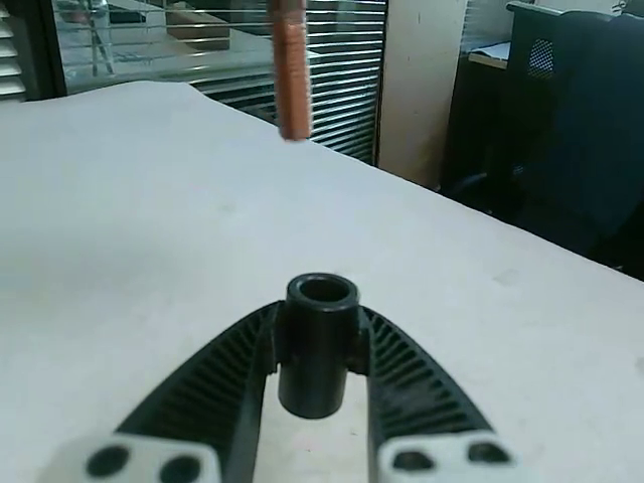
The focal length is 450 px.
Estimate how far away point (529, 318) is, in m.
0.342
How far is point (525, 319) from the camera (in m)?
0.340
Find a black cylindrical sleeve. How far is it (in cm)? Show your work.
Pixel: (320, 347)
Edges: (298, 415), (327, 273)
Size in the image = √((327 − 298)² + (415 − 273)²) = 145 px
Real size ≈ 4.2 cm
Depth = focal length × real size ÷ size in the image = 450 × 4.2 ÷ 145 = 13.0 cm
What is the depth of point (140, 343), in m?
0.262
